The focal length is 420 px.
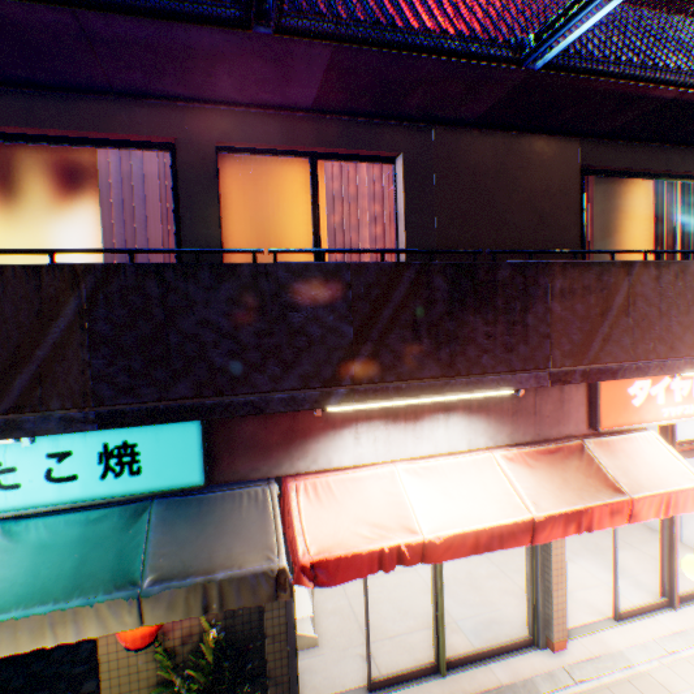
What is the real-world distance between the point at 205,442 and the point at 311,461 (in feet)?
3.83

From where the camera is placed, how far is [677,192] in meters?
7.00

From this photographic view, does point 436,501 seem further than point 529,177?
No

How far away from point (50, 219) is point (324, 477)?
4077 millimetres

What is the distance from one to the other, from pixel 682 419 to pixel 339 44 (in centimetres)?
651

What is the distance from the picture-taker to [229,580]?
12.2 ft

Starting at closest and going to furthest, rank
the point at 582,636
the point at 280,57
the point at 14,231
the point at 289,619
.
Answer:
the point at 280,57, the point at 14,231, the point at 289,619, the point at 582,636

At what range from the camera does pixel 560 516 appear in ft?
15.3

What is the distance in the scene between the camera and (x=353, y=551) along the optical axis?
4.01 metres

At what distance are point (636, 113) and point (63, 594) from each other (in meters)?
7.84

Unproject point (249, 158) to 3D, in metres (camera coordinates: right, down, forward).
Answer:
(-1.17, -2.27, 4.92)

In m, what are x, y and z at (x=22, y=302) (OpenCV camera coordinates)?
(-2.27, -0.31, 2.88)

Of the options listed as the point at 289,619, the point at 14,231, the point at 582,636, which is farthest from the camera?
the point at 582,636

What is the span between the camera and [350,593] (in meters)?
7.61

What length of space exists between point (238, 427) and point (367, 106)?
3.80m

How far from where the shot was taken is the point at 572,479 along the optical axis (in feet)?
16.9

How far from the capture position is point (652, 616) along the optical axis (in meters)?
6.81

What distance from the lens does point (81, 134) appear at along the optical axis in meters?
4.09

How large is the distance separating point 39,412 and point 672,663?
828cm

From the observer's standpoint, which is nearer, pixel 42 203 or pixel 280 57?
pixel 280 57

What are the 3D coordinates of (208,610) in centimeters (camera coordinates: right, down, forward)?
(-122, 231, 372)

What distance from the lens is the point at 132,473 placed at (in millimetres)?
4077

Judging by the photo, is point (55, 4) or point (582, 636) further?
point (582, 636)
